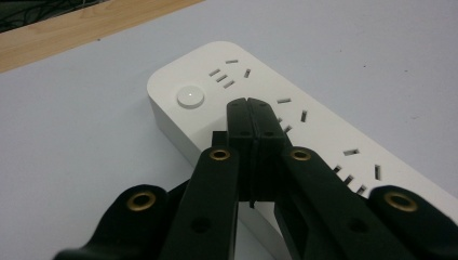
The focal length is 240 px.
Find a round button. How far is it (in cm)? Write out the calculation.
Pixel: (189, 96)
Edges: (177, 97), (203, 97)
Apparent span = 203 - 177 = 26 px
True span ≈ 1.4 cm
Distance = focal length × true span / apparent span = 240 × 1.4 / 26 = 12.9 cm
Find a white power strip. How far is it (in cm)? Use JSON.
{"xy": [216, 75], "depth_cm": 13.8}
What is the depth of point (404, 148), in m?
0.149
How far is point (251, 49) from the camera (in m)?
0.203
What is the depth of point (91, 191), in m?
0.133
